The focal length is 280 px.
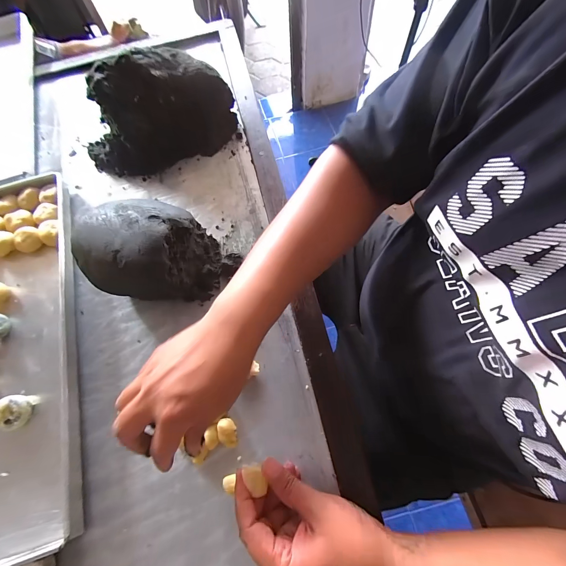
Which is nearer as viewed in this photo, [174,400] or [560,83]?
[560,83]

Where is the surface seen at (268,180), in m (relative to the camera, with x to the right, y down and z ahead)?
(-0.024, -0.164, 0.454)

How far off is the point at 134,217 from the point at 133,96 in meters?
0.241

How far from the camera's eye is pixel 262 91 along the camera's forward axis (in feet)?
5.964

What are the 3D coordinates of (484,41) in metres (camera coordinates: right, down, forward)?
(0.128, -0.153, 0.180)

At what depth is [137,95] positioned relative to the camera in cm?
43.2

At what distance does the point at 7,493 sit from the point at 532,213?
0.551 m

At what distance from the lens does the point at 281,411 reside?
333 mm

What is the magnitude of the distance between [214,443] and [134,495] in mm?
103

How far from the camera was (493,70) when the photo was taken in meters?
0.180

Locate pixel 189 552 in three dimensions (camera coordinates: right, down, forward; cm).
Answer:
(-9.5, 27.2, 28.7)

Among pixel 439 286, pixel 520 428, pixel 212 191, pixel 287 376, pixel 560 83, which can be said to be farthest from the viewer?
pixel 212 191

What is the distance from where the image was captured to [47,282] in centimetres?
41.6

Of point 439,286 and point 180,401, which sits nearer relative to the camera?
point 180,401

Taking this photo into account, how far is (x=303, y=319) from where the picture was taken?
14.38 inches

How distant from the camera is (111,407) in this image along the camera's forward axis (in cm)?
35.0

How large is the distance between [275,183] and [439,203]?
0.267 metres

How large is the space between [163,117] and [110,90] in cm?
7.6

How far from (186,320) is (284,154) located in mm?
1251

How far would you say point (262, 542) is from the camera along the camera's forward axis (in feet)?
0.768

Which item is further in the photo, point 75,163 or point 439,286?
point 75,163

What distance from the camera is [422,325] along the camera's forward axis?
288 mm

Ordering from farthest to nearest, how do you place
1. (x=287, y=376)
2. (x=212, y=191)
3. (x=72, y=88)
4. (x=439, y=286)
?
1. (x=72, y=88)
2. (x=212, y=191)
3. (x=287, y=376)
4. (x=439, y=286)
